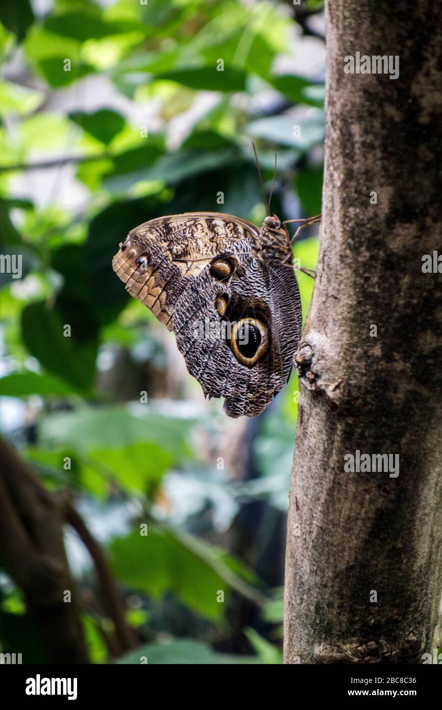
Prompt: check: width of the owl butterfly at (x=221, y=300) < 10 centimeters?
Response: yes

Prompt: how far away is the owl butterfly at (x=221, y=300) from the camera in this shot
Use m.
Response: 0.384

